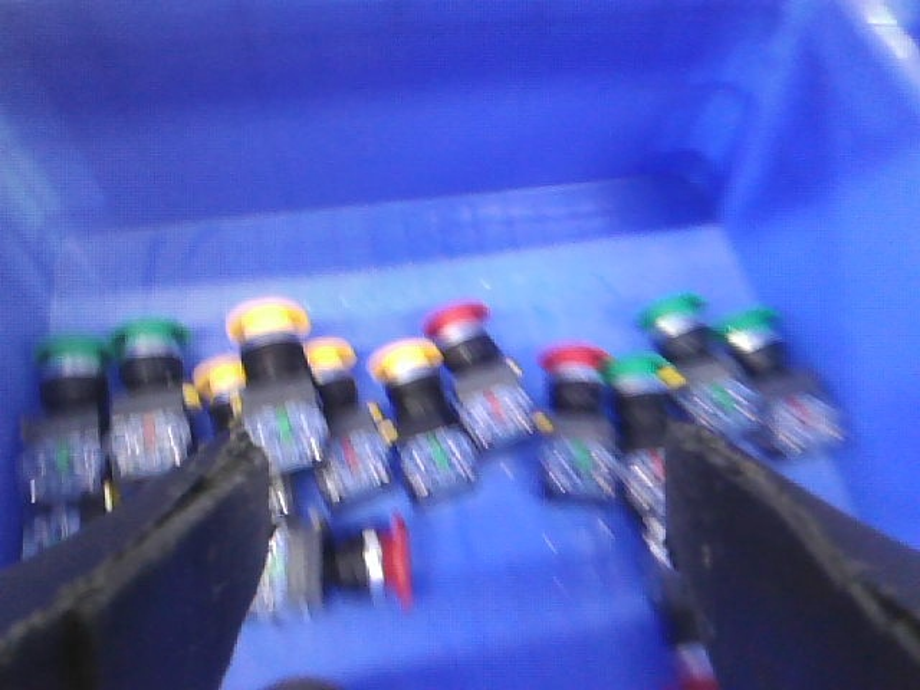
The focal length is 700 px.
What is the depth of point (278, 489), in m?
0.32
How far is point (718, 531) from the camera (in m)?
0.10
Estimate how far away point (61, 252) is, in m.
0.40
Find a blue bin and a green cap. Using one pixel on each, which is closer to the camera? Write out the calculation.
Blue bin: at (561, 161), depth ≈ 43.7 cm
Green cap: at (684, 302), depth ≈ 38.3 cm
Compare the depths: 38.3 < 43.7
Closer: green cap
